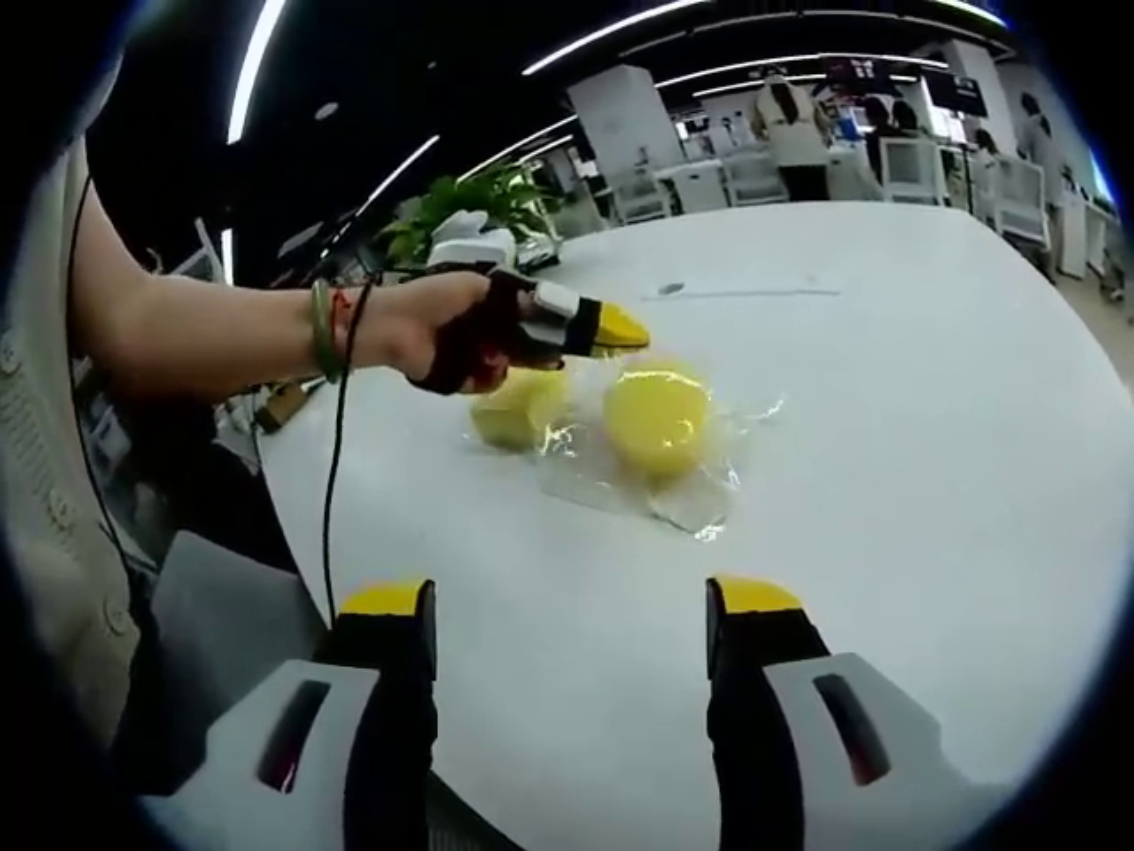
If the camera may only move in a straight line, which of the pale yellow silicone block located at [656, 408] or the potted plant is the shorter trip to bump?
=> the pale yellow silicone block
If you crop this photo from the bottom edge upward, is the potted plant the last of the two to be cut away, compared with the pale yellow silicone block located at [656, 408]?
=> yes
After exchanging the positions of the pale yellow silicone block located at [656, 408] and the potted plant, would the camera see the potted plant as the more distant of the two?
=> no
